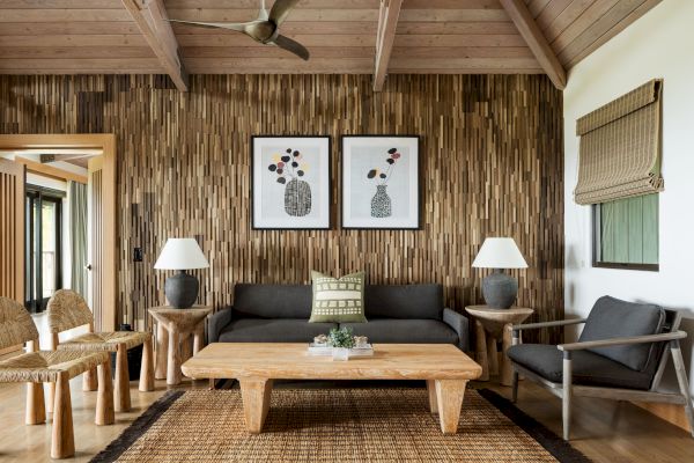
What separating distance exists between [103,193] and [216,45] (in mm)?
1741

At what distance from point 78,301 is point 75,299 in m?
0.02

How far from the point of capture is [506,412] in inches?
145

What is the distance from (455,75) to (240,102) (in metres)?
2.04

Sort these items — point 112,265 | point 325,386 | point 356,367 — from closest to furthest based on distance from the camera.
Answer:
point 356,367
point 325,386
point 112,265

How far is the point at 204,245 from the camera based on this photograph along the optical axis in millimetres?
5273

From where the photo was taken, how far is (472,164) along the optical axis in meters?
5.32

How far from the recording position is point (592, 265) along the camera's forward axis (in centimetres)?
478

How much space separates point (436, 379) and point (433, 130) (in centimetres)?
279

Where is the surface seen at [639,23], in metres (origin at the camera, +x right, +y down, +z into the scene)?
(2.07, -1.47, 4.02)

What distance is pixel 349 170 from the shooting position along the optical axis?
5.29 meters

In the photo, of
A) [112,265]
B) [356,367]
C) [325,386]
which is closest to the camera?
[356,367]

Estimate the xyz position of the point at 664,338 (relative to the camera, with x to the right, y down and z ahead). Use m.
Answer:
(1.81, 0.61, 3.23)

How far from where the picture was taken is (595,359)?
11.5 feet

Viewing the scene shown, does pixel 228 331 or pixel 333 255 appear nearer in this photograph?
pixel 228 331

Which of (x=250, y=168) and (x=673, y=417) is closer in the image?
(x=673, y=417)

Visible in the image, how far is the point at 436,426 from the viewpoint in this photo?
3.41m

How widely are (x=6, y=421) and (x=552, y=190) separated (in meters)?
4.69

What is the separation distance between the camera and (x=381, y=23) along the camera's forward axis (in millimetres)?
4500

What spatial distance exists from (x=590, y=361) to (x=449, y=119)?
8.84 ft

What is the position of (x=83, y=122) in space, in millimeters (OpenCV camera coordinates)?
(-2460, -1022, 5301)

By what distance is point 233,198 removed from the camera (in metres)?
5.29
